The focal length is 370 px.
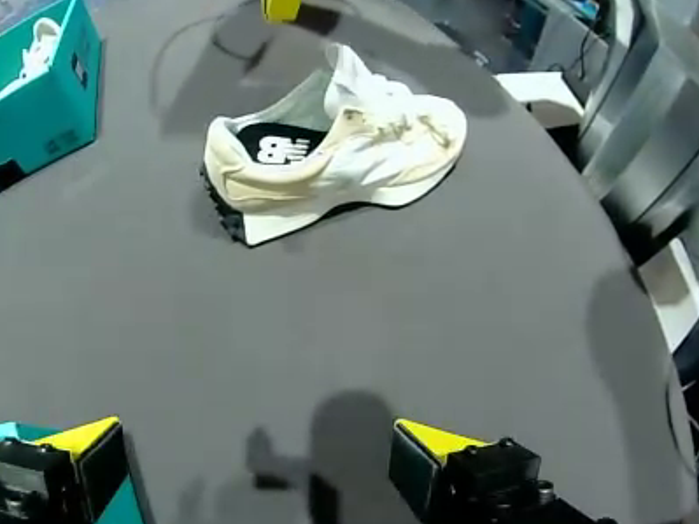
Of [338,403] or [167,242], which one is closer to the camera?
[338,403]

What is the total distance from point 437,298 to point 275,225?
16.5 centimetres

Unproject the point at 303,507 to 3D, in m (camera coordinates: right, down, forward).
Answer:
(-0.028, 0.195, 0.249)

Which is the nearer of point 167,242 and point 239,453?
point 239,453

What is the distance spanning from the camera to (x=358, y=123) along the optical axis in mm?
295

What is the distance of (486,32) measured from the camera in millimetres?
2125

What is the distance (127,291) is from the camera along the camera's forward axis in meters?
0.317

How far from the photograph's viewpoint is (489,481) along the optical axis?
6.5cm

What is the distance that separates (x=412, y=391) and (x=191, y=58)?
570 millimetres

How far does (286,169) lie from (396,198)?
128 millimetres

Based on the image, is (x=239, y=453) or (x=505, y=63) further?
(x=505, y=63)

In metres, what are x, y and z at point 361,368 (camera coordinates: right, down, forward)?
(0.012, 0.090, 0.306)

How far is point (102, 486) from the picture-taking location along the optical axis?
7.1 centimetres

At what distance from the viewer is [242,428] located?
0.897 feet

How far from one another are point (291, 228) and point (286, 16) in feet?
0.647

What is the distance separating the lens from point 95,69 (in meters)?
0.469

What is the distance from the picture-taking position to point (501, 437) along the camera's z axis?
28.6 cm

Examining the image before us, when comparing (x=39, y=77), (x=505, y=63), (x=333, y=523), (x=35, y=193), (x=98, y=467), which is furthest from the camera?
(x=505, y=63)

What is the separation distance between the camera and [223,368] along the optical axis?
0.294 meters

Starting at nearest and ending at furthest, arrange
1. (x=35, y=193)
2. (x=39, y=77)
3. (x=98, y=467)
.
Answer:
(x=98, y=467) < (x=39, y=77) < (x=35, y=193)

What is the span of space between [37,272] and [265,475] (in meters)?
0.341

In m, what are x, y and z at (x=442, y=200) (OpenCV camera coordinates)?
(0.103, -0.067, 0.394)

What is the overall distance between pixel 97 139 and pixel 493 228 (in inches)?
20.46
